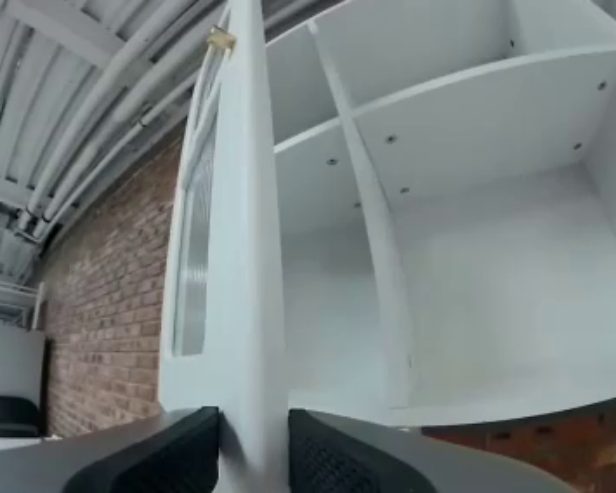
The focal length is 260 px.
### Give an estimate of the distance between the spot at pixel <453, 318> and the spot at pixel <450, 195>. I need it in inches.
About 8.5 in apart.

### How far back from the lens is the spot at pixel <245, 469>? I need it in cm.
8.4 cm or so.

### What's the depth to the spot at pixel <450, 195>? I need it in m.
The camera is 0.460 m from the spot at pixel <450, 195>.

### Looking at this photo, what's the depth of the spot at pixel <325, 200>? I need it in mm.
Looks like 453 mm.

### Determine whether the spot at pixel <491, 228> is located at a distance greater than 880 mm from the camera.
no

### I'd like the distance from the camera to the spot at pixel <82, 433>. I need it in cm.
It's about 83.1 cm away.

